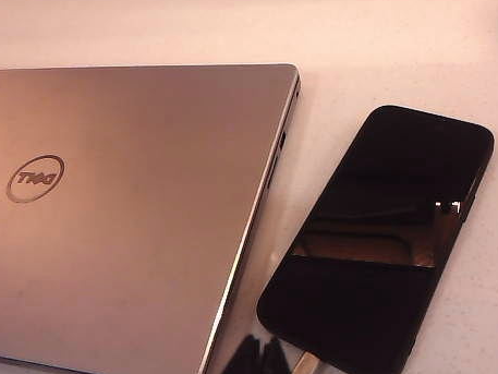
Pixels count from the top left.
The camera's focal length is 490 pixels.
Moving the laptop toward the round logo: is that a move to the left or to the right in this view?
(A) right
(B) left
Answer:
B
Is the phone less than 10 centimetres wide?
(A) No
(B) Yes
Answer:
B
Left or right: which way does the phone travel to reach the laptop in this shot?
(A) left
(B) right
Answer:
A
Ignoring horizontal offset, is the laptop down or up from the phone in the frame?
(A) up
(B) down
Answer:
A
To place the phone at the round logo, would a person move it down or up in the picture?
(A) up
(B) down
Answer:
A
